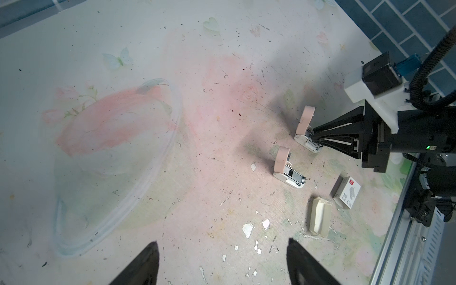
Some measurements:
What is the longest dimension of the white box near (x=345, y=195)? (Unit: inches) Digits only. -> 2.4
Let's figure out how wide the white box near (x=345, y=195) is. (Unit: inches) Digits only. -> 1.5
i need the depth for the white box near (x=345, y=195)
(Unit: inches) Digits only. -> 12.4
